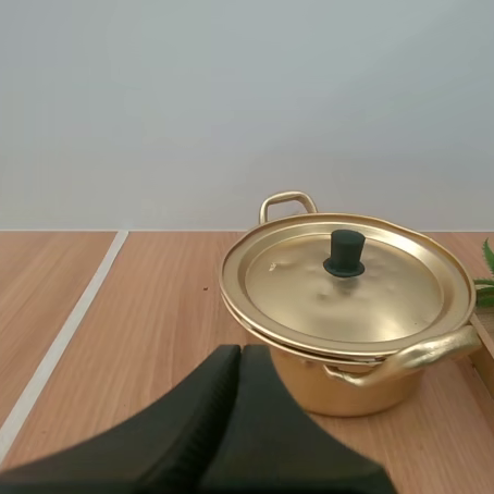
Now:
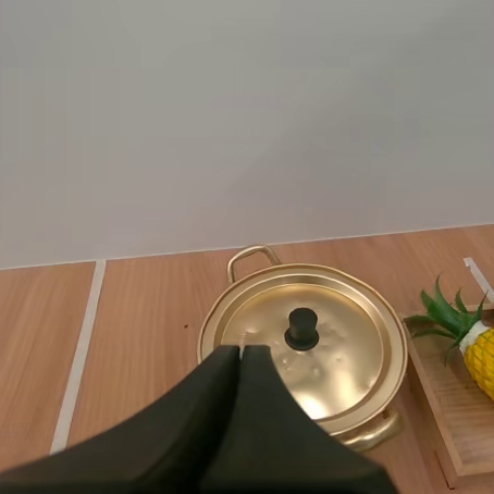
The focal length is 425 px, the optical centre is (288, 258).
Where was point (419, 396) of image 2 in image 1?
[484, 371]
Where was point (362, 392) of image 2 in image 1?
[420, 325]
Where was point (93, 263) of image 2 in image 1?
[113, 233]
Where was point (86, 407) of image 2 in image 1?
[78, 350]
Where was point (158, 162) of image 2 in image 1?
[198, 117]
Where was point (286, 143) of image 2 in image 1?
[332, 107]
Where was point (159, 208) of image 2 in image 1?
[192, 172]
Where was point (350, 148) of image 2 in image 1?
[398, 120]
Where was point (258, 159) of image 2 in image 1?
[301, 123]
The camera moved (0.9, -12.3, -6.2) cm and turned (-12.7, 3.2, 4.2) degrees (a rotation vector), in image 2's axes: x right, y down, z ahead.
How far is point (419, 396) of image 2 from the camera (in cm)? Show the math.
Match in image 1: (484, 371)
Lens distortion: small
Without the rotation = (484, 371) rotated by (12.7, -3.2, -4.2) degrees = (455, 260)
Disparity in y = 260 − 396 = -136 px
Pixels from centre = 260 − 258 = 2 px
Depth = (focal length × move down − pixels from centre × move ahead) / disparity = (425 × (-12.3) − 2 × (-6.2)) / (-136) = (-5227.5 − (-12.4)) / (-136) = -5215.1 / (-136) = 38.3 cm
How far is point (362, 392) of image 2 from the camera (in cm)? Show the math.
Match in image 1: (420, 325)
Lens distortion: small
Without the rotation = (420, 325) rotated by (12.7, -3.2, -4.2) degrees = (394, 221)
Disparity in y = 221 − 392 = -171 px
Pixels from centre = 221 − 258 = -37 px
Depth = (focal length × move down − pixels from centre × move ahead) / disparity = (425 × (-12.3) − (-37) × (-6.2)) / (-171) = (-5227.5 − 229.4) / (-171) = -5456.9 / (-171) = 31.9 cm
